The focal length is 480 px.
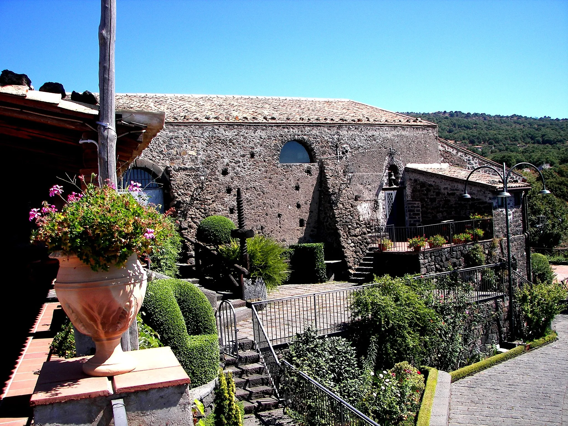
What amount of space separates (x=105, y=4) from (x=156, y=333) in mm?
4175

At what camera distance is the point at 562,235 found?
97.9 ft

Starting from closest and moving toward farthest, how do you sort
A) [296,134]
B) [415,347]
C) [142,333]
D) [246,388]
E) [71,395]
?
1. [71,395]
2. [142,333]
3. [246,388]
4. [415,347]
5. [296,134]

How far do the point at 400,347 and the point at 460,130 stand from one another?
51160 millimetres

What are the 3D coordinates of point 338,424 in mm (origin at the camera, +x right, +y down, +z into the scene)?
(784, 3060, 6977)

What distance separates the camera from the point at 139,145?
5.47 meters

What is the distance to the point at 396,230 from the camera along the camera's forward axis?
19016 mm

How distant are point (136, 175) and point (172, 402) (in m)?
12.2

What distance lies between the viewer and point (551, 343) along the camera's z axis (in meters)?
13.9

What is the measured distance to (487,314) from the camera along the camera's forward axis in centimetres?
1322

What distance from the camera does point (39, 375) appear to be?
3295mm

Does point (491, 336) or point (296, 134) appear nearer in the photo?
point (491, 336)

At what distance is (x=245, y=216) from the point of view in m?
16.2

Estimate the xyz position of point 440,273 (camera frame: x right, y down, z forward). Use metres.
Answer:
(4.08, 1.57, 12.56)

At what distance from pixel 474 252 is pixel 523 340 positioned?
3562 mm

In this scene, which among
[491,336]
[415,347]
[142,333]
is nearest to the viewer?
[142,333]

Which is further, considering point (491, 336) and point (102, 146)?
point (491, 336)

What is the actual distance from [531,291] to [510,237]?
4446 mm

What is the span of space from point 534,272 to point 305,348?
1522 cm

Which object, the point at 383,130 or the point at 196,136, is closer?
the point at 196,136

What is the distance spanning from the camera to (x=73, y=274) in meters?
3.19

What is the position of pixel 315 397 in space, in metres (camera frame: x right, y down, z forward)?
(0.47, 2.78, 7.25)

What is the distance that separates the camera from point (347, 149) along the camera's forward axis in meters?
18.3
